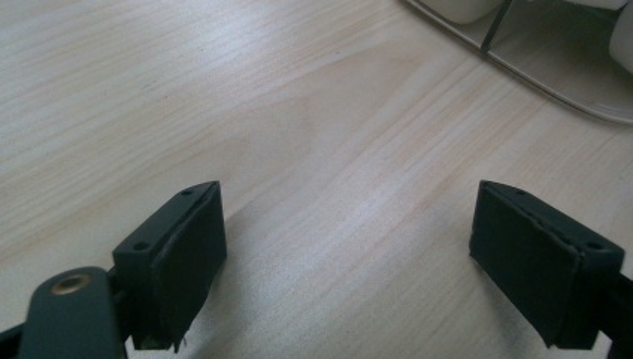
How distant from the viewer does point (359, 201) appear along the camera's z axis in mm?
112

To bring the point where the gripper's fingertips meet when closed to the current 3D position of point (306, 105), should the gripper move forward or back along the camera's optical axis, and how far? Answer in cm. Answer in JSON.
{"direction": "forward", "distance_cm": 1.9}

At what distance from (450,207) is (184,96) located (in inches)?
4.43

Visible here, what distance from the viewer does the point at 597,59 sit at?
142 millimetres

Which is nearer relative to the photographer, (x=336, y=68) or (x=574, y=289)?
(x=574, y=289)

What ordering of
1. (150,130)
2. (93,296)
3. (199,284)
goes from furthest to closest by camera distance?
(150,130) → (199,284) → (93,296)

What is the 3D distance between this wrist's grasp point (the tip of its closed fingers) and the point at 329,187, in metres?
0.007

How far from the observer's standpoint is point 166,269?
63 mm

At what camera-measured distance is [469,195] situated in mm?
113

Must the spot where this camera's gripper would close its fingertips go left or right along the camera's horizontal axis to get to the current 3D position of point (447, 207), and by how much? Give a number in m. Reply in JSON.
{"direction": "right", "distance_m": 0.035}

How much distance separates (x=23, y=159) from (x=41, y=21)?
3.29 inches

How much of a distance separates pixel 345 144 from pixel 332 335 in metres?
0.066

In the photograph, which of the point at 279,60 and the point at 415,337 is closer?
the point at 415,337

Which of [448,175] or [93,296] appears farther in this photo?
[448,175]

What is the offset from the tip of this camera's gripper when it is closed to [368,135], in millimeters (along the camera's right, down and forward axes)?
(10, -25, 12)

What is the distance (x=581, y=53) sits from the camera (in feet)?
0.473

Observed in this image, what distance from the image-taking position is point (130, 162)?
0.391 feet

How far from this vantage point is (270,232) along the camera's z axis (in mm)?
106

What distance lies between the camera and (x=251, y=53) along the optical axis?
0.147 meters

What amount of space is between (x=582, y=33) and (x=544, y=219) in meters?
0.135

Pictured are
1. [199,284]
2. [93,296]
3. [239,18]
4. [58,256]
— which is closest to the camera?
[93,296]

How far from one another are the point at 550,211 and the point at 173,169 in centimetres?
11.4

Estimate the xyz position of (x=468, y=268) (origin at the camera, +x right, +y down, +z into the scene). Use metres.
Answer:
(0.047, 0.028, 0.100)

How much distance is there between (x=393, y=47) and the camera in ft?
0.490

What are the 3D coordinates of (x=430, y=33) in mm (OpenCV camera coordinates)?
(54, -70, 154)

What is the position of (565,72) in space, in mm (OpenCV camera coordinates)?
(107, -46, 139)

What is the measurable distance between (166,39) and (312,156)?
95 millimetres
